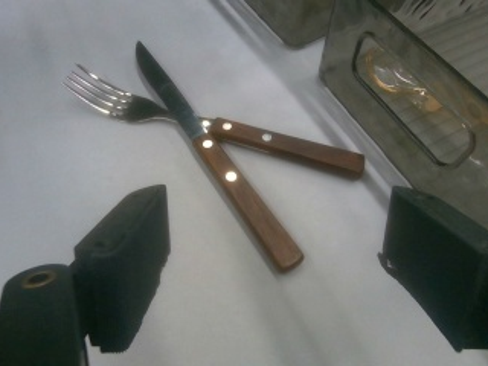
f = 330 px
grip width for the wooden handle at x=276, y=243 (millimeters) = 14
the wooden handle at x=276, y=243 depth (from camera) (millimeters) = 175
